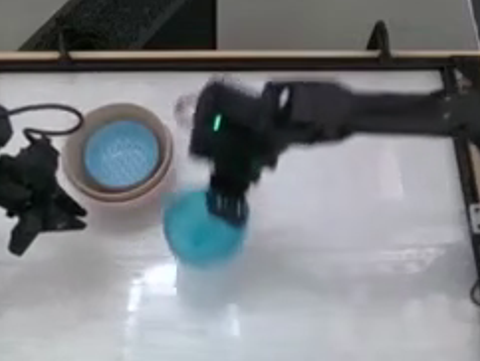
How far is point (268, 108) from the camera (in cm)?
76.0
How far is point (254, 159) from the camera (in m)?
0.822
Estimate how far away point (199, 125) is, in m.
0.848
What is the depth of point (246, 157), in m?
0.825
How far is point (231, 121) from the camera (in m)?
0.768
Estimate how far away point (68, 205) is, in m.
0.902
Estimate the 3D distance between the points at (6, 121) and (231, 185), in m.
0.300
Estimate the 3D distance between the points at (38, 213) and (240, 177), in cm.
26.8
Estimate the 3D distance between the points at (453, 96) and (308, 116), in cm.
15.8
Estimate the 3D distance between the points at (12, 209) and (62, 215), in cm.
6.6
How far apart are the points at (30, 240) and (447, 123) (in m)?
0.513
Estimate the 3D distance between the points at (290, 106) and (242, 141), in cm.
10.6
